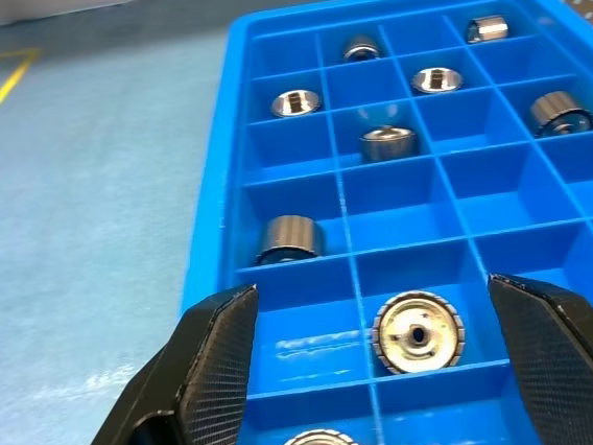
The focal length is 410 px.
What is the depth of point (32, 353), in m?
0.214
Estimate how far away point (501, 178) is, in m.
0.228
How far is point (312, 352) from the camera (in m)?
0.186
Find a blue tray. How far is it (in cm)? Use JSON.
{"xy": [567, 212], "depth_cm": 18.7}
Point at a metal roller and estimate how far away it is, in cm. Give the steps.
Location: (293, 238)
Edge pixels: (262, 241), (322, 233)
Size in pixels = √((322 − 262)² + (241 − 233)²) = 61 px
True size ≈ 2.9 cm
Distance from the camera = focal length × true size / size in pixels = 410 × 2.9 / 61 = 19.5 cm
